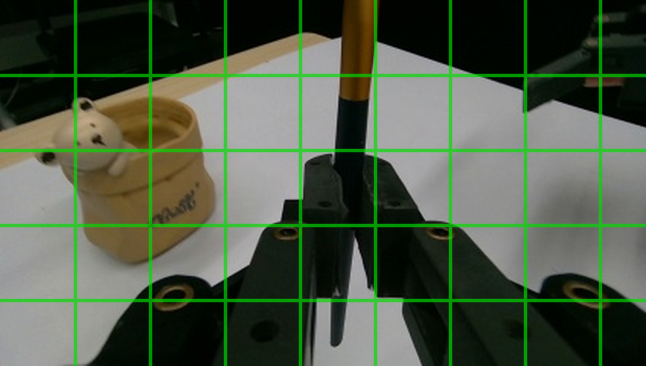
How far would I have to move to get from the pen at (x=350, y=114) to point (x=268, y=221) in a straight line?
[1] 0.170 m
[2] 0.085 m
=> 1
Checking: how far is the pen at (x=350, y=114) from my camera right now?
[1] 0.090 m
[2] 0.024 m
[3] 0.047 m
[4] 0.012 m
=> 1
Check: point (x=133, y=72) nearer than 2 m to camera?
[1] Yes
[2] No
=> 1
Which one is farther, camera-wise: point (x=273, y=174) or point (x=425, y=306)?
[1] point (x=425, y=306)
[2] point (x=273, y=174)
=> 2
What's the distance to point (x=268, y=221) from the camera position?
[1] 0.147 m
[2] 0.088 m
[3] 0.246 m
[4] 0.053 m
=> 3
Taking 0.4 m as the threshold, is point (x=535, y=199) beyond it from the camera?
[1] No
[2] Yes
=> 1
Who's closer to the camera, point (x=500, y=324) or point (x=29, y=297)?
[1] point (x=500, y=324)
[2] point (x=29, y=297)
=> 1
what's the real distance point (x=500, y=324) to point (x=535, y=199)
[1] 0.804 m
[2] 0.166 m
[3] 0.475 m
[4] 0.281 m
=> 4
